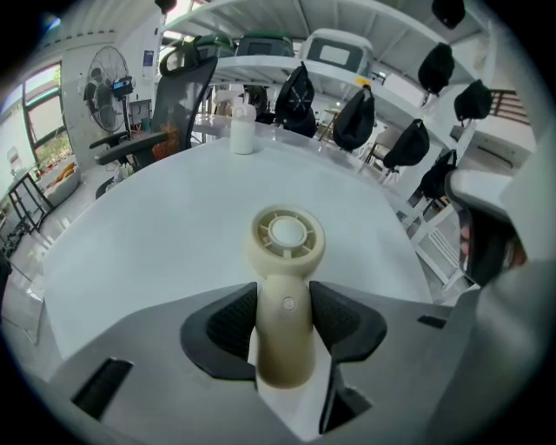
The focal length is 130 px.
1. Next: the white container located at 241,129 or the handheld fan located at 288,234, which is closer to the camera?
the handheld fan
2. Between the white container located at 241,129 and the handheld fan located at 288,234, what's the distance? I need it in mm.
about 348 millimeters
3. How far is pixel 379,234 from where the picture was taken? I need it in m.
about 0.235 meters
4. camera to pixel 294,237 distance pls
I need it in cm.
about 10.0 centimeters
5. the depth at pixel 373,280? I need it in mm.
about 155 millimeters
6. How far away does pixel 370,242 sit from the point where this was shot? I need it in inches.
about 8.3 inches
